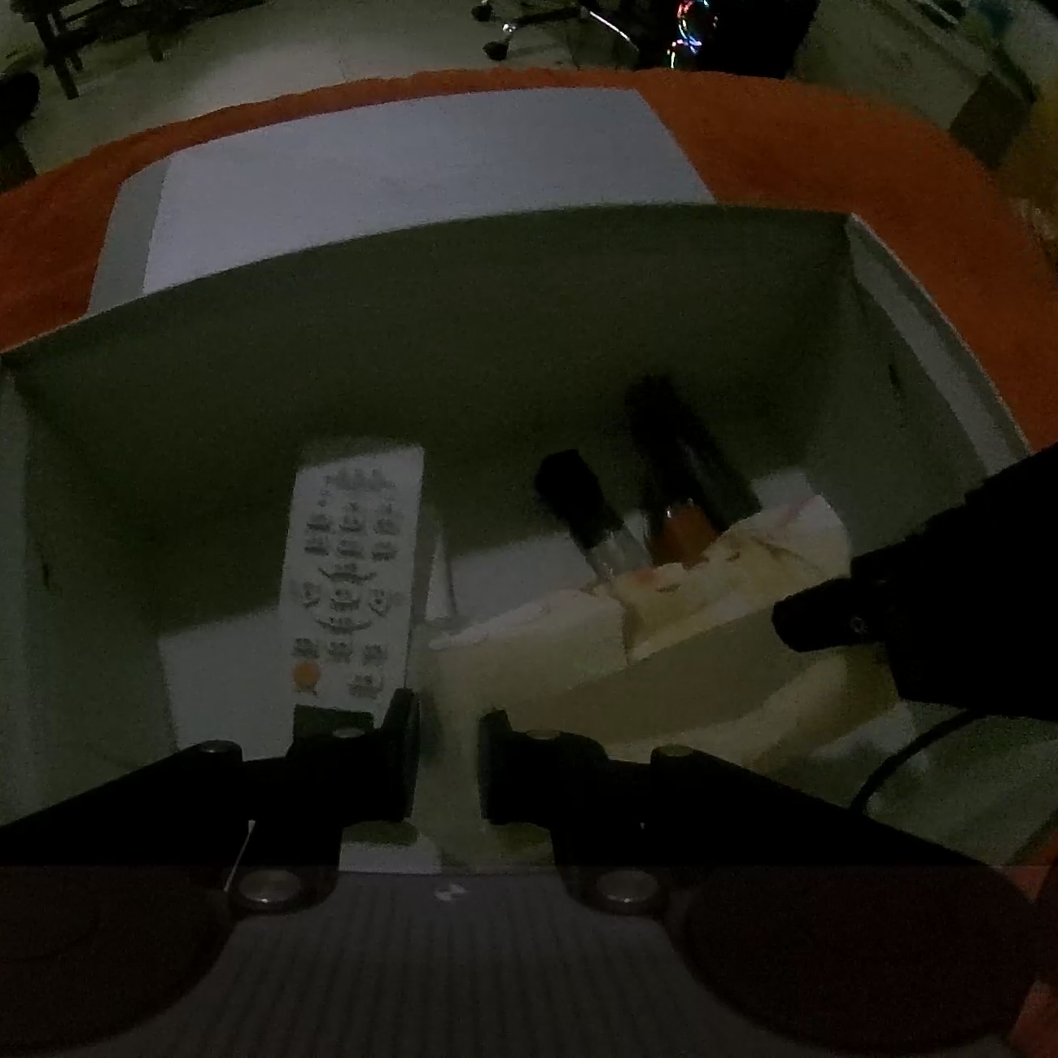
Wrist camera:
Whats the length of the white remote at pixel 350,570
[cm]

9.4 cm.

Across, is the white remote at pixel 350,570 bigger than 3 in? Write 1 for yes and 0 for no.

0

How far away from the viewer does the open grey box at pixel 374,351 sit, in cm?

20.4 cm.

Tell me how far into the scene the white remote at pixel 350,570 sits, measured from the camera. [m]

0.205 m.

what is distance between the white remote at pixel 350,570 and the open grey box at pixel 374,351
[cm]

7.8 cm.

